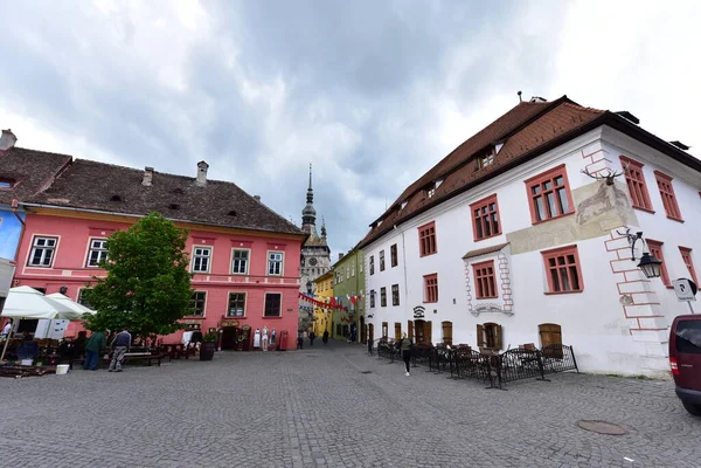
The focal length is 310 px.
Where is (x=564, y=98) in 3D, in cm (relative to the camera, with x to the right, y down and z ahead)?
(1065, -671, 1549)

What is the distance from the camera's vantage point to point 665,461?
4516 millimetres

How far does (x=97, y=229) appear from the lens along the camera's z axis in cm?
2175

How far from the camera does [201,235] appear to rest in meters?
24.0

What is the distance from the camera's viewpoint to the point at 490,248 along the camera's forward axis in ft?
49.0

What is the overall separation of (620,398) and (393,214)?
20263 mm

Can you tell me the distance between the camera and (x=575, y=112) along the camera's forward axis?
1331 centimetres

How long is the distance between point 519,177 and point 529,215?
6.39ft

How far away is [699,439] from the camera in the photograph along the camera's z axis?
517 centimetres

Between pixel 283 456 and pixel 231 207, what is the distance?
80.7 ft

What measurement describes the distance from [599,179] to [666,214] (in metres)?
4.45

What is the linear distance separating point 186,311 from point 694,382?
1844 centimetres

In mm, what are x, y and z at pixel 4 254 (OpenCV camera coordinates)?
(-21476, 1268, 19328)

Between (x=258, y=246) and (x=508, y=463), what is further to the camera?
(x=258, y=246)

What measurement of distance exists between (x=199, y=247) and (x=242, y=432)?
2052cm

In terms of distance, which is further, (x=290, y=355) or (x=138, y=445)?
(x=290, y=355)

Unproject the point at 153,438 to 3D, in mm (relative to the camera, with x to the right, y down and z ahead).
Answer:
(-3463, 3586, 5484)

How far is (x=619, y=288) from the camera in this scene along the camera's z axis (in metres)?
10.6

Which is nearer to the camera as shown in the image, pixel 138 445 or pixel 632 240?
pixel 138 445

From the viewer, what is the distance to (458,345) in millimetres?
15867

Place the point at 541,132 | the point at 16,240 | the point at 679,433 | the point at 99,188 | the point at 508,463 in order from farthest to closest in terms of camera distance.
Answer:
the point at 99,188 > the point at 16,240 > the point at 541,132 > the point at 679,433 > the point at 508,463

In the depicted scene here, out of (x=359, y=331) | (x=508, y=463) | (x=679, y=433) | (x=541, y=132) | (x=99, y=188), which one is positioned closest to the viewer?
(x=508, y=463)

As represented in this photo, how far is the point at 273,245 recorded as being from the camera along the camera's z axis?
26.0 meters
